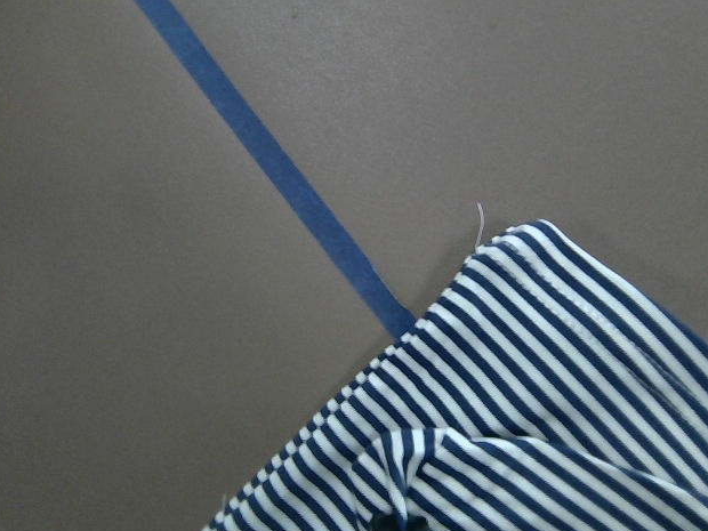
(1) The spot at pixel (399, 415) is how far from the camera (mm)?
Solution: 168 mm from the camera.
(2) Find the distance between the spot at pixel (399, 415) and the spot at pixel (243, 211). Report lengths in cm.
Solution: The distance is about 8.5 cm.
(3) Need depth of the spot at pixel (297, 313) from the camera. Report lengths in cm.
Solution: 17.7 cm or so.
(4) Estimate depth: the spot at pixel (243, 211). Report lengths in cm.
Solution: 18.1 cm, roughly.
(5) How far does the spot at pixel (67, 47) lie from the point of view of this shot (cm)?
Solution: It's roughly 18.8 cm from the lens.
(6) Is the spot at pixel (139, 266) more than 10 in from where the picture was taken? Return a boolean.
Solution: false
